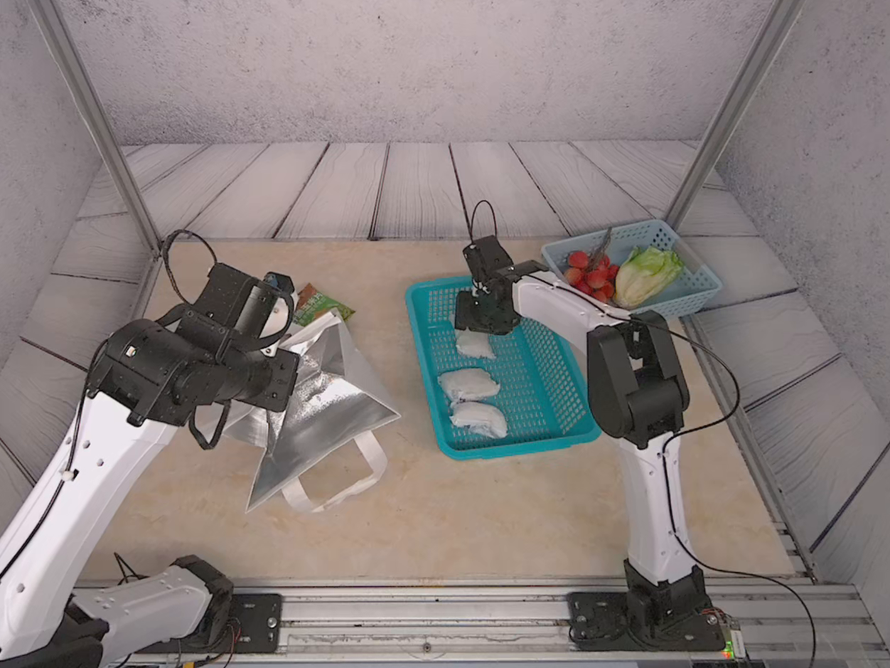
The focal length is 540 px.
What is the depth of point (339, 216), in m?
1.226
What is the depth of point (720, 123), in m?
1.020
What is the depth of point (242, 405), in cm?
58.3
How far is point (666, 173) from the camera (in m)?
1.143
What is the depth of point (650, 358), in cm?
63.1
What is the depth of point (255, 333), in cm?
50.4
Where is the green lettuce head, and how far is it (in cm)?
(646, 272), 108.6 cm
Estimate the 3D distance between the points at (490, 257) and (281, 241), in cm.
58.3
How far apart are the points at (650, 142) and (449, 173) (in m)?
0.406
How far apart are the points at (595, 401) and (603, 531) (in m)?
0.346
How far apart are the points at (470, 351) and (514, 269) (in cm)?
24.4
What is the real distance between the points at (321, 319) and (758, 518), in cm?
77.7
